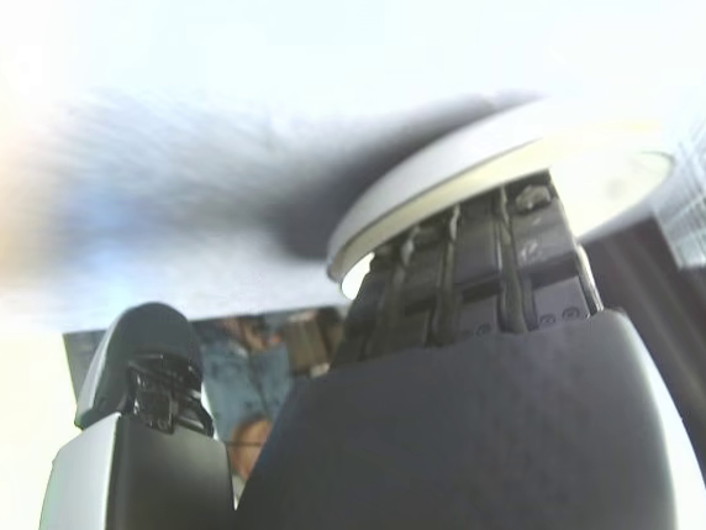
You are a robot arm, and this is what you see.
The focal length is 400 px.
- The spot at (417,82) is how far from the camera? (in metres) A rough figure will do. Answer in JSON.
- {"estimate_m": 0.14}
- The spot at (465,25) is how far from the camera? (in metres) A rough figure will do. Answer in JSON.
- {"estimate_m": 0.12}
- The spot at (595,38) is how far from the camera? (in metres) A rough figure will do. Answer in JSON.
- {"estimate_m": 0.14}
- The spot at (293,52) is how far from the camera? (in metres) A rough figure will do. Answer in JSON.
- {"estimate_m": 0.11}
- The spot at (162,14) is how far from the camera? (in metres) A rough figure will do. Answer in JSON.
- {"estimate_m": 0.09}
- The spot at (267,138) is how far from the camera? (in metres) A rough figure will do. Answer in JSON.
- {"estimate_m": 0.14}
